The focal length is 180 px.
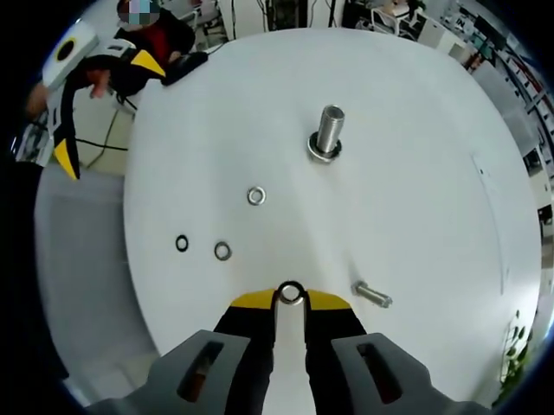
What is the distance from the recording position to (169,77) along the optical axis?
0.233m

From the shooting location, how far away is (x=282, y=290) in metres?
0.121

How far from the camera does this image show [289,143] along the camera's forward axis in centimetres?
19.7

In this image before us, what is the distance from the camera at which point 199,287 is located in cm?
16.6

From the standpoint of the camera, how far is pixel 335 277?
16.3 cm

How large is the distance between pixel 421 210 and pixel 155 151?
359 mm

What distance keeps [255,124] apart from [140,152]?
0.189 meters

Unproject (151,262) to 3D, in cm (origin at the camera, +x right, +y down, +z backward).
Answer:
(-16.0, 6.1, -17.3)

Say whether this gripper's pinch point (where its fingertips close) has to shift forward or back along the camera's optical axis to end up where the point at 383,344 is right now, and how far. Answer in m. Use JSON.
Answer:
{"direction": "back", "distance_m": 0.077}

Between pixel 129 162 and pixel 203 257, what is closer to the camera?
pixel 203 257

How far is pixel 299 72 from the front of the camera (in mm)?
230

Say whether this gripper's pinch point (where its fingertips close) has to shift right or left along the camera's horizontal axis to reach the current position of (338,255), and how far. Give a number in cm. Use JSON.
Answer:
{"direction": "right", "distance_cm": 4.9}

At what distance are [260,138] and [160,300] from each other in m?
0.226

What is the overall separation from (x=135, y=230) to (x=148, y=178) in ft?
0.238

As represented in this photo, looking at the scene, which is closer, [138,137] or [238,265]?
[238,265]

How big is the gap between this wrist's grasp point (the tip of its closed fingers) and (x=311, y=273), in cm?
4.5

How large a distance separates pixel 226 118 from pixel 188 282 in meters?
0.204

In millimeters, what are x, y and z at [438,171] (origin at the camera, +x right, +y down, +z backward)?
(214, -56, -183)

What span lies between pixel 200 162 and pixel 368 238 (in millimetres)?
204

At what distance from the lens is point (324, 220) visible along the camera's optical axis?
176 mm

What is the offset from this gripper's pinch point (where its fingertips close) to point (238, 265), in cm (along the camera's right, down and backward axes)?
(-4.8, -0.9, -4.4)

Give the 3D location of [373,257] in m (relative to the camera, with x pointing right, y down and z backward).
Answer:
(0.090, 0.045, -0.165)

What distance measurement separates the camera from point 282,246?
17.2cm

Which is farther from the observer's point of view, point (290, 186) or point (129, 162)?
point (129, 162)

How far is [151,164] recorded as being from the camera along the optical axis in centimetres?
20.3
